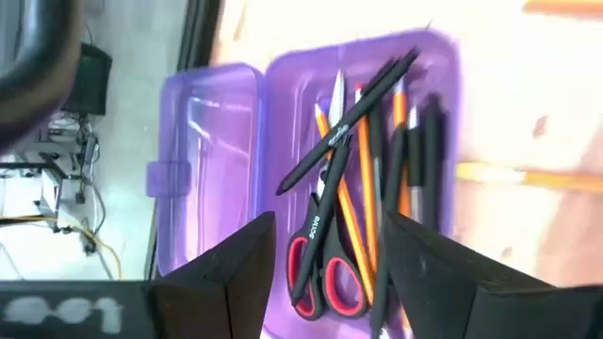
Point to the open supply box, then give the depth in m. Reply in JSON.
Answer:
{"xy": [438, 56], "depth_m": 0.173}

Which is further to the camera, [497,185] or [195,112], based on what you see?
[195,112]

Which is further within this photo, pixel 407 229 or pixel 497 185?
pixel 497 185

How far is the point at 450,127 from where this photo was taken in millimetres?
180

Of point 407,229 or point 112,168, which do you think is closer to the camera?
point 407,229

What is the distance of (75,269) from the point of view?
262.6 cm

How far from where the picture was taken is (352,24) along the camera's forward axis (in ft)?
0.751

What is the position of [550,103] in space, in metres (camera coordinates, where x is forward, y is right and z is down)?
(0.161, 0.132, -0.037)

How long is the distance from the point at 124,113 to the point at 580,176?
241.3 centimetres

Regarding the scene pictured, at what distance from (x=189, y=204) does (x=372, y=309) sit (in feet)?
0.759

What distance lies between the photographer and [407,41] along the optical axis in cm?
17.9

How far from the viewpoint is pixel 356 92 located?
8.55 inches

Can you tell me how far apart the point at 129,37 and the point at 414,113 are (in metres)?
2.380

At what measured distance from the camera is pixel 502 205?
0.175 metres

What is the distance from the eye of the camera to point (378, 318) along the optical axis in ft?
0.658

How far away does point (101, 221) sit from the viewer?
7.705ft

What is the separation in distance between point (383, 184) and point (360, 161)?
28 mm

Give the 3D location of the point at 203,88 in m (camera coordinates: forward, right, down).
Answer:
(0.316, -0.104, -0.087)
